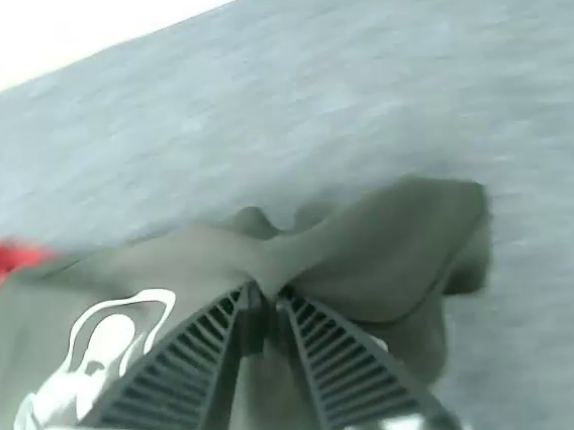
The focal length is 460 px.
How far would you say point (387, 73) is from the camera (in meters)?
0.367

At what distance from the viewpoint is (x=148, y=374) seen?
0.304ft

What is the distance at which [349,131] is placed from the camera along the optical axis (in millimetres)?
356

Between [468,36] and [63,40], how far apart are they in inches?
13.82

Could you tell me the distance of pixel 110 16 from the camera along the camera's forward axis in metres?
0.409

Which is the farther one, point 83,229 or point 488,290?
point 83,229

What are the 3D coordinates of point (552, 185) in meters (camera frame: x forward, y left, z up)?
(0.313, -0.183, 0.021)

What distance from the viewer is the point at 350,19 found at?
1.283 feet

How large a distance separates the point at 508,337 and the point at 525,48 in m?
0.220

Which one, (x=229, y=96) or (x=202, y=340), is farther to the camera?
(x=229, y=96)

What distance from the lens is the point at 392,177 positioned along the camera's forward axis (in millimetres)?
336

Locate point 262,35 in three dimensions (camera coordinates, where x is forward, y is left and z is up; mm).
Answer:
(403, 22, 158)

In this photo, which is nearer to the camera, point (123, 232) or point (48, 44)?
point (123, 232)

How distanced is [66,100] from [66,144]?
0.155 ft

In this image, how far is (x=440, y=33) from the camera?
370 millimetres

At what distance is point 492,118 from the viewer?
0.337 metres

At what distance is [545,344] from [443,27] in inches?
9.92
